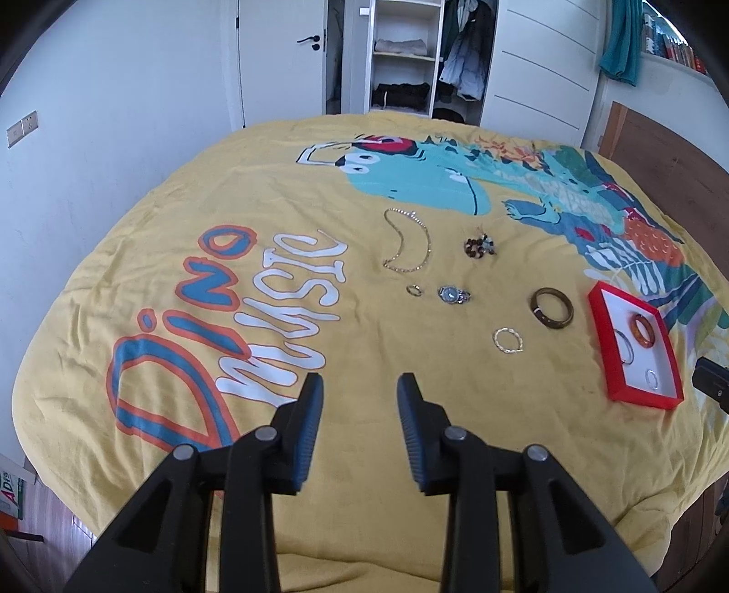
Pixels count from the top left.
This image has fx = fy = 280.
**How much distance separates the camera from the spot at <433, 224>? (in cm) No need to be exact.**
46 centimetres.

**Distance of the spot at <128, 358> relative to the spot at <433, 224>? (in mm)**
502 millimetres.

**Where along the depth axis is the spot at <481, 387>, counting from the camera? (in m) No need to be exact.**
0.27 metres.

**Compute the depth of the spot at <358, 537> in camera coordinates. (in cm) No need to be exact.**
17 centimetres.

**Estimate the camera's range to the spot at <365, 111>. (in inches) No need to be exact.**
50 inches.

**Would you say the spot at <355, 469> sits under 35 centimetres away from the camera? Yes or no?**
Yes.

